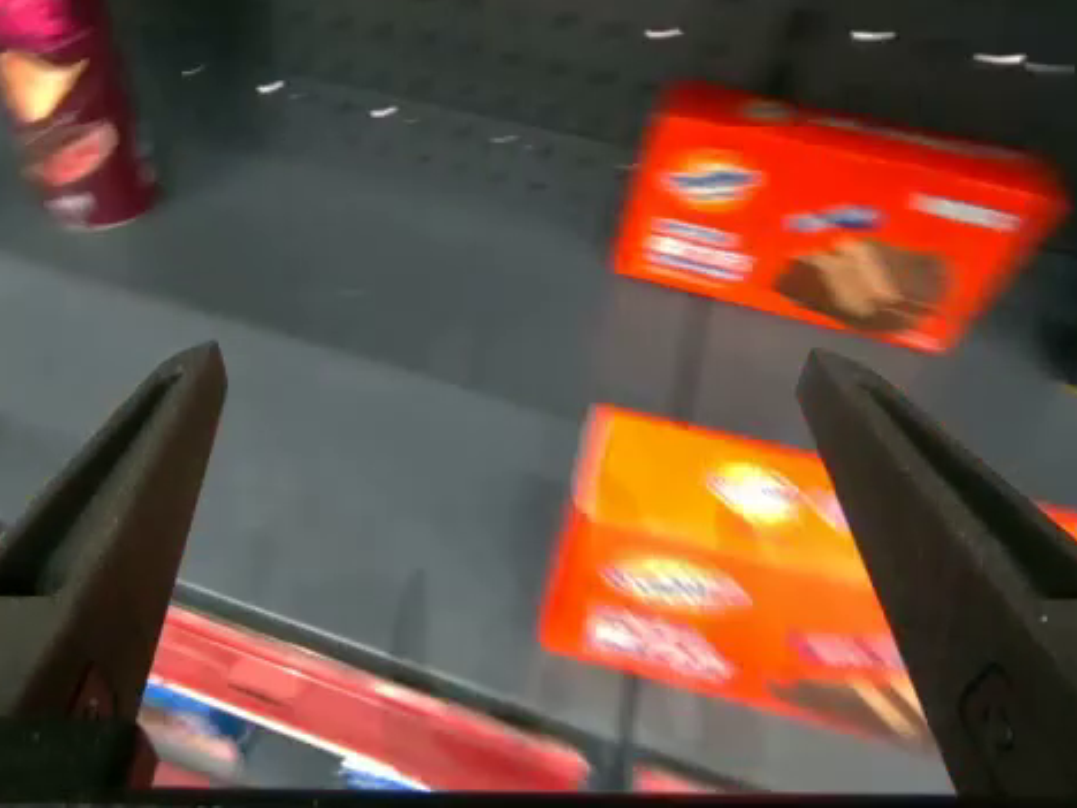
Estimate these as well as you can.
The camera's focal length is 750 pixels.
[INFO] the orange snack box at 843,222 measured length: 186 mm
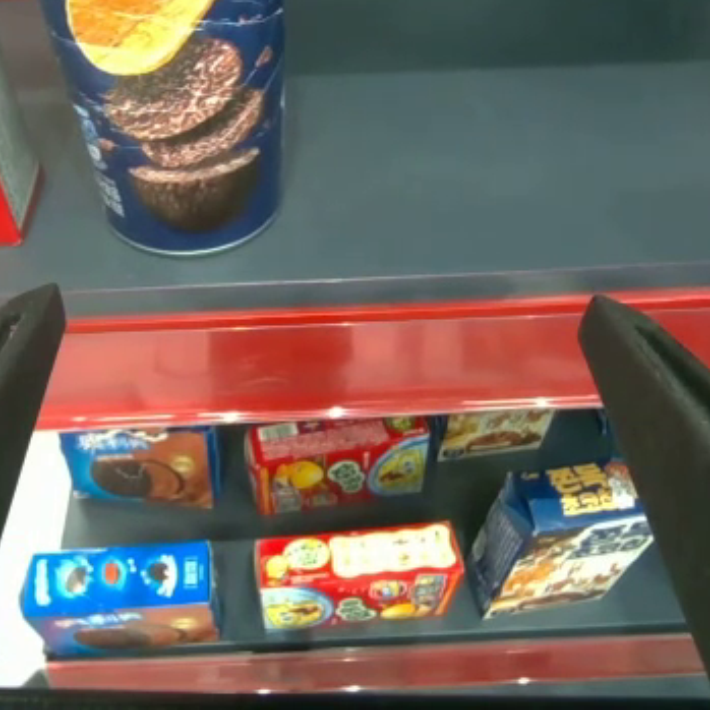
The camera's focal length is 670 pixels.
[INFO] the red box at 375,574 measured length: 146 mm
